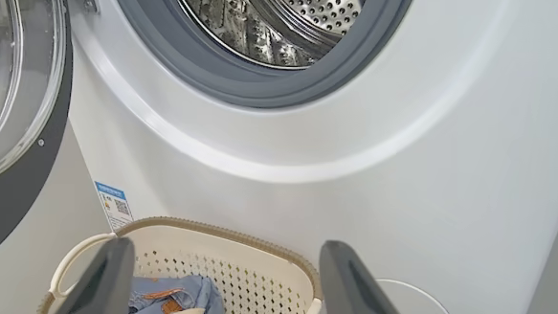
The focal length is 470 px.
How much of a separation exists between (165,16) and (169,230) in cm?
27.1

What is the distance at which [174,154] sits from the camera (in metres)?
0.572

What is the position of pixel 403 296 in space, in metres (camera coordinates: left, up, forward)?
(-0.126, -0.143, 0.506)

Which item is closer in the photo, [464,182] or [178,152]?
[464,182]

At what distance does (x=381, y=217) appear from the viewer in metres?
0.469

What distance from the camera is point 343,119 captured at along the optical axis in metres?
0.454

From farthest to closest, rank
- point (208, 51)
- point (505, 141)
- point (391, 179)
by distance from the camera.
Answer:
point (208, 51), point (391, 179), point (505, 141)

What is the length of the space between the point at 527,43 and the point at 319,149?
0.676ft

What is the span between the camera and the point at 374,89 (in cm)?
42.4

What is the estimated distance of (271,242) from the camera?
22.38 inches

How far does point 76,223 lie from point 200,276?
34.2cm

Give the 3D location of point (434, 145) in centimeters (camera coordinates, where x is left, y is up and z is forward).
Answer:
(-12.2, 0.9, 40.2)

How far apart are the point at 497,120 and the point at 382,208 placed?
0.442ft

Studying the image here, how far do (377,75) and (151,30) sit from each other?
247mm

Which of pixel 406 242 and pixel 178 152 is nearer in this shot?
pixel 406 242

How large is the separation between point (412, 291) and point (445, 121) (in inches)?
7.83

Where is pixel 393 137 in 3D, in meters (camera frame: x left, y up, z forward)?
(-0.098, 0.017, 0.433)

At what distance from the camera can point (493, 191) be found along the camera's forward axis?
40.0 cm

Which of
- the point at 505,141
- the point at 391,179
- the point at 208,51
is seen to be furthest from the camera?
the point at 208,51

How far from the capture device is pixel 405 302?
1.660 feet

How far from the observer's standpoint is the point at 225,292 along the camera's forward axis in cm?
61.5

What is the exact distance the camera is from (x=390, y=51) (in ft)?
1.313

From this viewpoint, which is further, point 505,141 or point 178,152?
point 178,152
